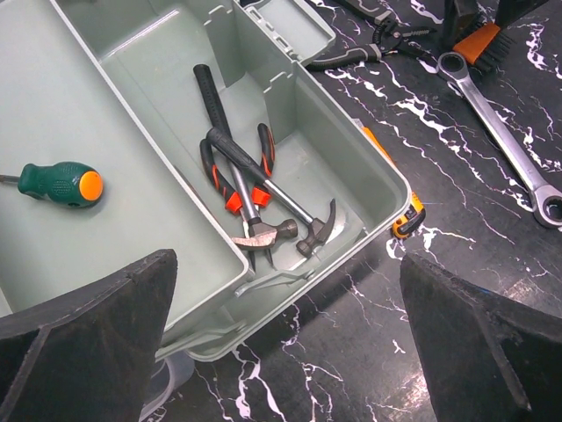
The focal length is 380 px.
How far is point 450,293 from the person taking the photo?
0.10 meters

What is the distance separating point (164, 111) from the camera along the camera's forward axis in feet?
1.53

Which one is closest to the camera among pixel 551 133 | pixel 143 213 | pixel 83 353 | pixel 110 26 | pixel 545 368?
pixel 545 368

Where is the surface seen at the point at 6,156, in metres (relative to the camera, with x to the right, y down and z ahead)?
(-0.231, -0.046, 0.324)

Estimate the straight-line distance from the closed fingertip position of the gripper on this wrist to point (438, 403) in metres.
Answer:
0.07

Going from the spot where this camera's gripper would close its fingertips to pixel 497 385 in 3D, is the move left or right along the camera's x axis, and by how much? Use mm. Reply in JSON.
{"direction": "right", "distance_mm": 44}

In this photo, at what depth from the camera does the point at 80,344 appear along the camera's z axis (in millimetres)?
84

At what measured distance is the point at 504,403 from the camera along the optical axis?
76mm

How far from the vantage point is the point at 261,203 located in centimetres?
40.1

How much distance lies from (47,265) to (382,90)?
15.11 inches

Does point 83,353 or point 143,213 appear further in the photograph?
point 143,213

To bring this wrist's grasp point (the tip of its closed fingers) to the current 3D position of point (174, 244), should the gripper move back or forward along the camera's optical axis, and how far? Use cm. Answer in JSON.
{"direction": "forward", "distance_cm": 13.3}

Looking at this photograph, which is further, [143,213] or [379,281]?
[379,281]

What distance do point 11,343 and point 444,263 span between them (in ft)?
1.25

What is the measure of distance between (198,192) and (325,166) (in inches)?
5.67

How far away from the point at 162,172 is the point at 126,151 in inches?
1.80

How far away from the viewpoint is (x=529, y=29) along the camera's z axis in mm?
450

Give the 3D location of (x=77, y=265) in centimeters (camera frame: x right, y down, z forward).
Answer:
(-15.2, 4.1, 28.8)

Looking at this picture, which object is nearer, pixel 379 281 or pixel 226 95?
pixel 379 281

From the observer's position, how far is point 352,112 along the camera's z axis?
44.4 centimetres

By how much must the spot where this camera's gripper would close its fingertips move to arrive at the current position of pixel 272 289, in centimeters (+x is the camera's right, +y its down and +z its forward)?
(-1.0, 5.3, 19.9)

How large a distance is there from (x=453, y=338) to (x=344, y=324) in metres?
0.29

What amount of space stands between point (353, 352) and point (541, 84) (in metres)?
0.37

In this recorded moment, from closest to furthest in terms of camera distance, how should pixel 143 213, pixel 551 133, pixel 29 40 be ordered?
pixel 143 213
pixel 29 40
pixel 551 133

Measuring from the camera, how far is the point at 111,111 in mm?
314

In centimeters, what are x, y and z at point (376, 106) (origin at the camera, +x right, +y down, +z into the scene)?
(11.2, -12.2, 44.2)

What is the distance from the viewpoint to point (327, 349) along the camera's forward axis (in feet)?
1.21
